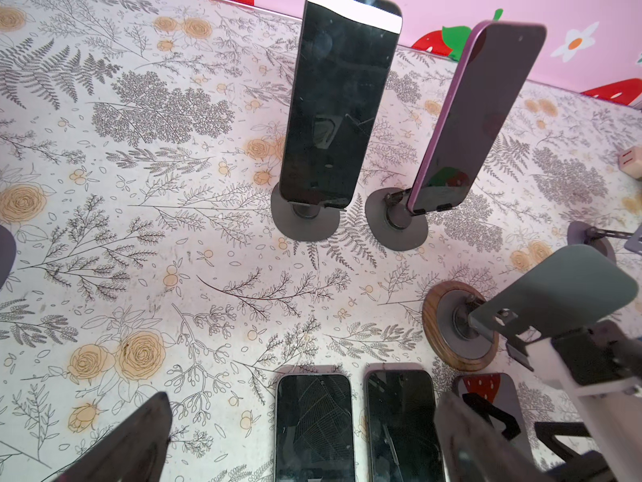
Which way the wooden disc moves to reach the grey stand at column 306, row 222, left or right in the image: left.
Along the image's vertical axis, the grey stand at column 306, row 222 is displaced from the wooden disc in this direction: up.
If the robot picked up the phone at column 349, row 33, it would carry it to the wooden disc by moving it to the right in the frame.
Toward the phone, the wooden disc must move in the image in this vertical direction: up.
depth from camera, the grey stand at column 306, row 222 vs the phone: farther
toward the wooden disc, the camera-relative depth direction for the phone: farther
